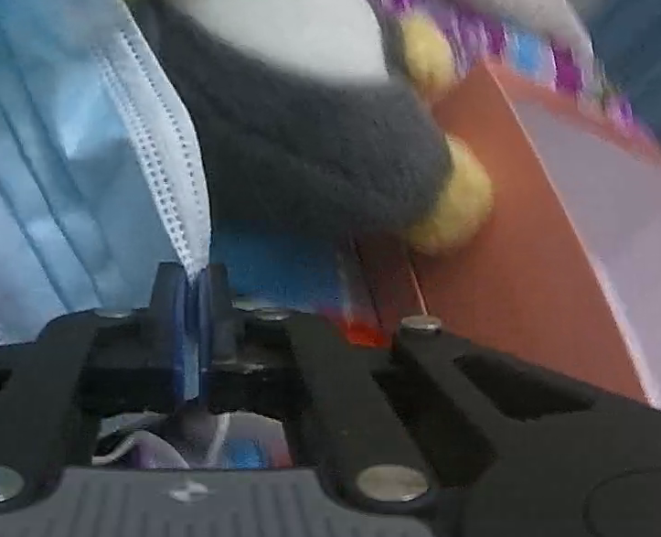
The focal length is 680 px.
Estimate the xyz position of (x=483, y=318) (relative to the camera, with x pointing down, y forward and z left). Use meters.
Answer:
(0.025, 0.318, -0.072)

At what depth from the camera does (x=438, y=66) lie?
36.0cm

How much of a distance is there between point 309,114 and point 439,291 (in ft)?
0.408

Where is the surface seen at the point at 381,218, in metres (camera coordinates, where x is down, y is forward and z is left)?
(-0.021, 0.286, -0.021)

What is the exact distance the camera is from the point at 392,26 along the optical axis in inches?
14.43

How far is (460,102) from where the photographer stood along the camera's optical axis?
34.9 centimetres

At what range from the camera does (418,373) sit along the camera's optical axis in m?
0.096

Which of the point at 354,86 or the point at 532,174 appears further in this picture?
the point at 532,174

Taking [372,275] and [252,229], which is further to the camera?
[372,275]

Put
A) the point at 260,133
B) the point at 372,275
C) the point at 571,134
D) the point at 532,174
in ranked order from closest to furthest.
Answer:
the point at 260,133, the point at 532,174, the point at 372,275, the point at 571,134

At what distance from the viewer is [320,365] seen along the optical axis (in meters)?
0.095

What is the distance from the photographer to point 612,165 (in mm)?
474

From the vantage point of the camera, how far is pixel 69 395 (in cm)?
7.9

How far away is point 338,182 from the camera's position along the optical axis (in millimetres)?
268

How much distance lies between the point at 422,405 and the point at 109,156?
0.102m

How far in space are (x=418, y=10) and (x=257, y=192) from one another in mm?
393

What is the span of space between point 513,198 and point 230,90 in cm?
14.4
